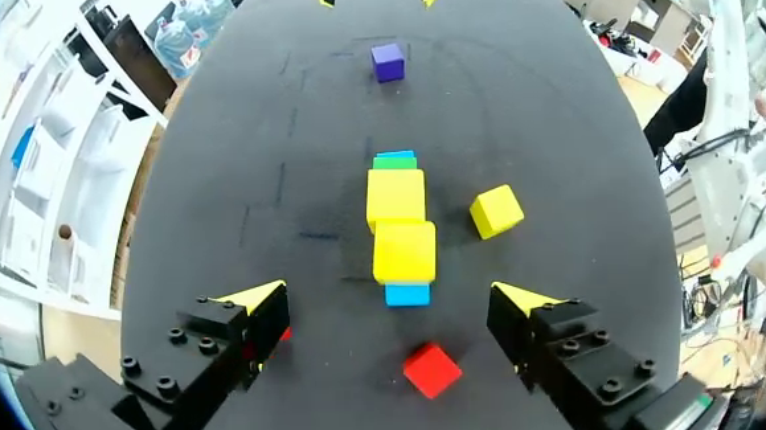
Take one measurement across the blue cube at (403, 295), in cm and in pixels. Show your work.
Physical size ≈ 3.0 cm
Edge pixels: (385, 295), (429, 295)
Size in pixels = 429 - 385 = 44 px
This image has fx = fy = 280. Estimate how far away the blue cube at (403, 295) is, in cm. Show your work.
Depth = focal length · physical size / size in pixels = 280 · 3.0 / 44 = 19.1 cm
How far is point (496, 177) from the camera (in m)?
0.249
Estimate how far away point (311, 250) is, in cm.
22.9
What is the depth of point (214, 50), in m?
0.371
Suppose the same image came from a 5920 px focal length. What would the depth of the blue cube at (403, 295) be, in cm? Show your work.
Depth = focal length · physical size / size in pixels = 5920 · 3.0 / 44 = 403.6 cm
